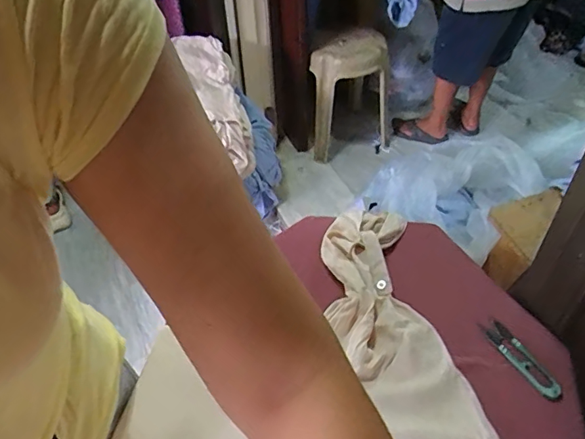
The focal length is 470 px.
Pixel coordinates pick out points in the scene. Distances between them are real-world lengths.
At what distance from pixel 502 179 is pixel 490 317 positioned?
0.91m

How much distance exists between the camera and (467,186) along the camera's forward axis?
1.42 meters

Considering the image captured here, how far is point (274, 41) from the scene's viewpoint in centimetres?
168.2

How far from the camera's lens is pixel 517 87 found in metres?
2.16

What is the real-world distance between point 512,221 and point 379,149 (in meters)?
1.00

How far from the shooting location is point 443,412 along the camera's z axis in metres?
0.46

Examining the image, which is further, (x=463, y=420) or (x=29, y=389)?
(x=463, y=420)

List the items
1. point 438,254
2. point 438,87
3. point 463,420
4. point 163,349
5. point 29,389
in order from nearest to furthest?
1. point 29,389
2. point 463,420
3. point 163,349
4. point 438,254
5. point 438,87

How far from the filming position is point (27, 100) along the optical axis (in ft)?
0.64

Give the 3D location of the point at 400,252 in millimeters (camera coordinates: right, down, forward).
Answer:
(140, 43, 619)

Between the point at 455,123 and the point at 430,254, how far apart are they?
5.290ft

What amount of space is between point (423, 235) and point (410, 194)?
2.438 ft

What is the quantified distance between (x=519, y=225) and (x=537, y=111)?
53.06 inches

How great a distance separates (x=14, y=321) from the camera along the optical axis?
236 millimetres

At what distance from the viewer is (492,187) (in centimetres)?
137.2

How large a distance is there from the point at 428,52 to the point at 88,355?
5.807 ft

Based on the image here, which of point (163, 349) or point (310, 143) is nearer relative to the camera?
point (163, 349)

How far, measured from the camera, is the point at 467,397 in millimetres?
469

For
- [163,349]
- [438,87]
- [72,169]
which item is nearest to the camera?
[72,169]

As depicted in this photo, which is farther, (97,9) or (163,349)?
(163,349)

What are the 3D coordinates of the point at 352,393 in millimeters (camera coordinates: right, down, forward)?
(36, 103, 281)

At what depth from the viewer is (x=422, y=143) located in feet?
6.01

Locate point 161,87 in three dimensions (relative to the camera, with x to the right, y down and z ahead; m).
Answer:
(-0.064, -0.064, 0.229)
